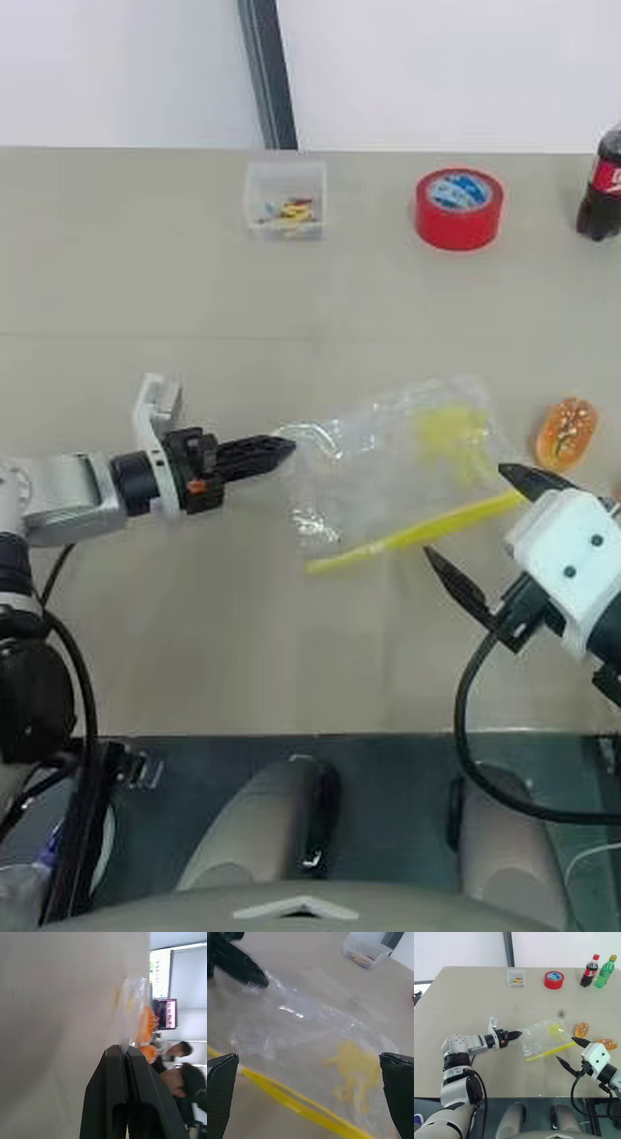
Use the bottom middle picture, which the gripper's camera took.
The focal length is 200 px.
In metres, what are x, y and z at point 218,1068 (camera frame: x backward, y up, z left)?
(-0.073, -0.013, 0.035)

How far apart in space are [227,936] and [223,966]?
0.039m

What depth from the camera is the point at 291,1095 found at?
19.5 cm

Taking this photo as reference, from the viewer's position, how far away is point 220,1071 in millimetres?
75

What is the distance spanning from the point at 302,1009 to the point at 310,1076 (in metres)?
0.114

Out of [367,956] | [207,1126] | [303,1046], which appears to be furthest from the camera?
[367,956]

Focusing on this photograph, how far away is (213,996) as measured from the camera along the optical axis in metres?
0.256

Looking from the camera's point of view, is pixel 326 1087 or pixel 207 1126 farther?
pixel 326 1087

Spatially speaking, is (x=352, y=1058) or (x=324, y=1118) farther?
(x=352, y=1058)

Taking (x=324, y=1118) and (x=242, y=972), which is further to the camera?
(x=242, y=972)

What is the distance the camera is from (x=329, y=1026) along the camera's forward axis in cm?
29.1

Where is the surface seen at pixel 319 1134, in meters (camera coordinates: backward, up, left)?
(-0.177, -0.087, -0.008)

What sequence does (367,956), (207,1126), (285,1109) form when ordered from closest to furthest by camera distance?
1. (207,1126)
2. (285,1109)
3. (367,956)

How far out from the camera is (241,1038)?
0.223 metres

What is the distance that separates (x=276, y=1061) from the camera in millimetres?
217

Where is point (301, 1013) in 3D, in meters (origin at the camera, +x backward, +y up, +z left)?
(-0.289, 0.031, 0.014)

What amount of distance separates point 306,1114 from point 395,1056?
0.122 m

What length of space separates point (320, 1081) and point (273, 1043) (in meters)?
0.069

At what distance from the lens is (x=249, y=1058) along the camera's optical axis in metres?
0.207

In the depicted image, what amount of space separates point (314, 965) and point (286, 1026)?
0.735 feet

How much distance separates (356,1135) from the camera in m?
0.189

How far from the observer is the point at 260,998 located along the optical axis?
282mm

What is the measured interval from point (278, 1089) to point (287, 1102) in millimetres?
16
